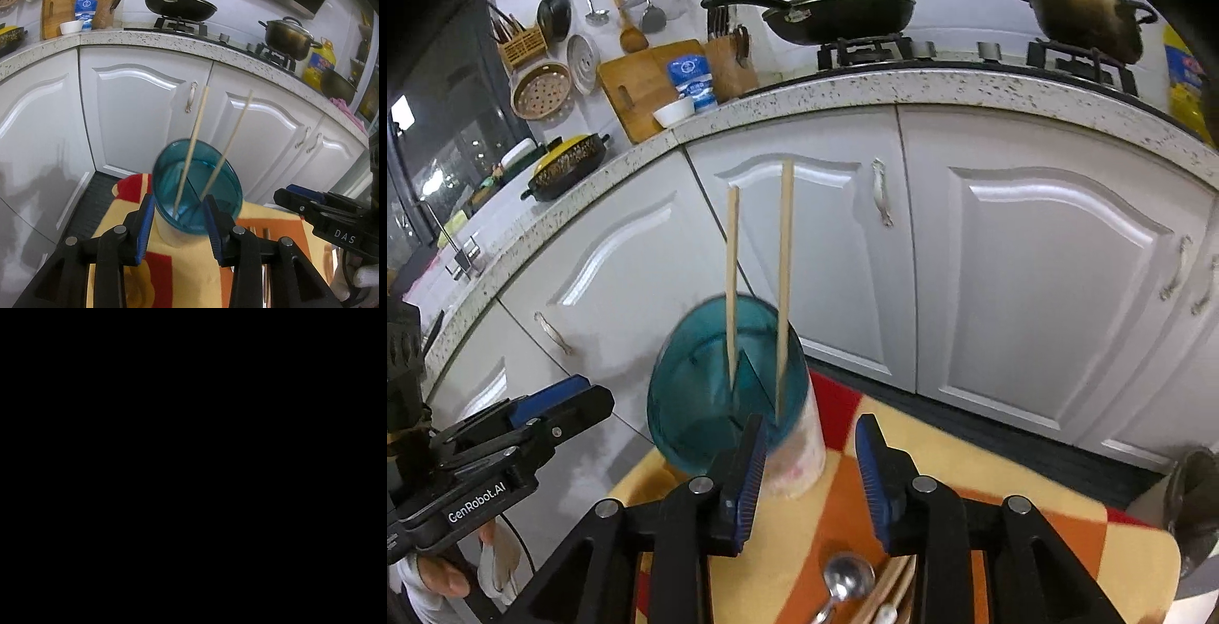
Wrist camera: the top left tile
the surface at <131, 145> → the blue-topped utensil cup at pixel <196, 189> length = 20 inches
Euclidean distance the surface at <220, 44> to the surface at <191, 199> = 18 inches
depth to the surface at <131, 145> = 26 inches
depth at the blue-topped utensil cup at pixel <196, 189> = 10 inches
depth to the surface at <208, 19> = 28 inches
